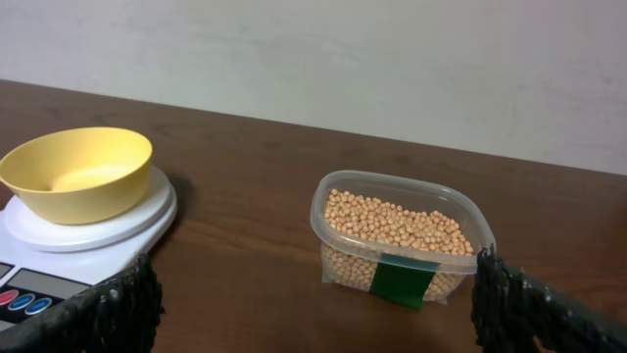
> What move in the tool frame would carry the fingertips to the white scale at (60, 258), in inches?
left: 8.1 inches / down: 3.9 inches / forward: 5.3 inches
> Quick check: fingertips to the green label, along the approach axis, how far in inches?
5.2 inches
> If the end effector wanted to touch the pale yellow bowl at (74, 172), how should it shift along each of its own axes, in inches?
left: 9.3 inches / down: 2.2 inches / forward: 8.4 inches
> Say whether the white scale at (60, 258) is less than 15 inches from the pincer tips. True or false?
true
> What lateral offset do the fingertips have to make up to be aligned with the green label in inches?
right: 3.0 inches
